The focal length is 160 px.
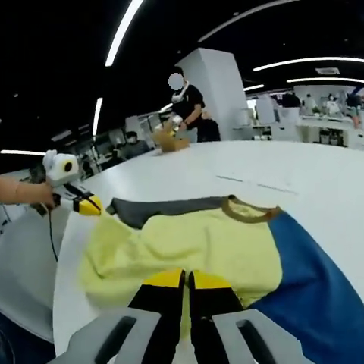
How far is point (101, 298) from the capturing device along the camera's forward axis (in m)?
0.161

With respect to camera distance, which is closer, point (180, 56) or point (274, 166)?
point (274, 166)

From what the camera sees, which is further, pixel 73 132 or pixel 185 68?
pixel 73 132

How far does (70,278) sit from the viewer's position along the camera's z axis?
23.4 cm

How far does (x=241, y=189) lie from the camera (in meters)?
0.415

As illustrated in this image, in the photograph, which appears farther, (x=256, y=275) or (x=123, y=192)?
(x=123, y=192)

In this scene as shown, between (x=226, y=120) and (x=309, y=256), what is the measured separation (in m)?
3.011

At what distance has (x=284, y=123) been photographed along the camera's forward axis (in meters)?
1.841

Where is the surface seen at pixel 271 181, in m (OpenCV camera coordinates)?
(0.250, -0.005, 0.404)

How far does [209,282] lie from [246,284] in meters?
0.107

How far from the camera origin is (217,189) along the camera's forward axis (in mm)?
458

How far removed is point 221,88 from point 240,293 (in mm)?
3339

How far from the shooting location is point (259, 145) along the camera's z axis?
83.3 cm

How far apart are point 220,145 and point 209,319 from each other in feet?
3.765

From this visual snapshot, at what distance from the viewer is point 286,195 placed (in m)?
0.318

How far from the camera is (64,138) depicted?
4.485m

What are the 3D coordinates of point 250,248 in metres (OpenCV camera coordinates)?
(0.105, 0.101, 0.215)

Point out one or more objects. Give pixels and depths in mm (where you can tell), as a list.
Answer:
- garment (192, 246): 258 mm
- tabletop (328, 189)
